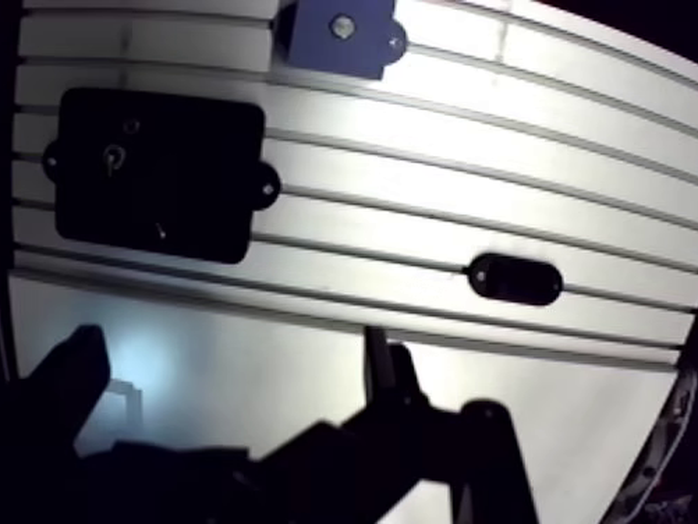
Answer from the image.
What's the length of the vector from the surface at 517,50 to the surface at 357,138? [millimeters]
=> Going straight from the surface at 517,50 to the surface at 357,138 covers 174 mm.
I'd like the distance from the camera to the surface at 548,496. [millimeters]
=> Seen from the camera, the surface at 548,496 lies at a depth of 620 mm.
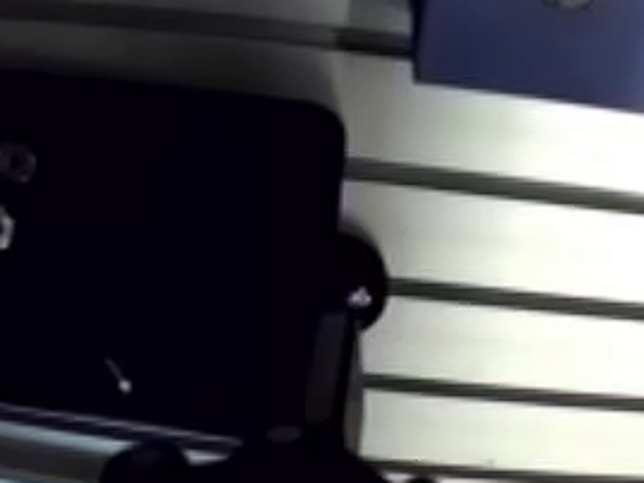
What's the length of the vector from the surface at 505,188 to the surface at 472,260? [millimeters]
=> Going straight from the surface at 505,188 to the surface at 472,260 covers 31 mm.
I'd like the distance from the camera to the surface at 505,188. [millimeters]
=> Seen from the camera, the surface at 505,188 lies at a depth of 350 mm.
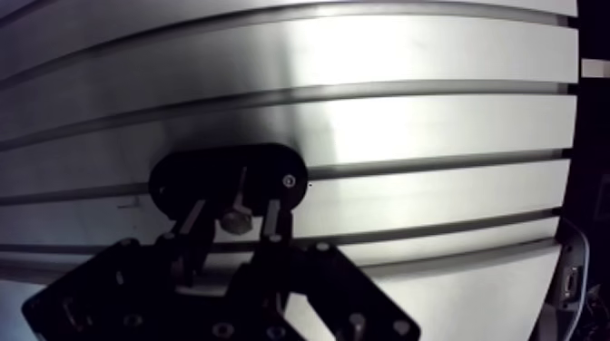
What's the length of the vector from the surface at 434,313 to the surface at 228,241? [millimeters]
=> Going straight from the surface at 434,313 to the surface at 228,241 covers 169 mm.
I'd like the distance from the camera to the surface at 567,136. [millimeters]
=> Seen from the camera, the surface at 567,136 lies at a depth of 204 mm.
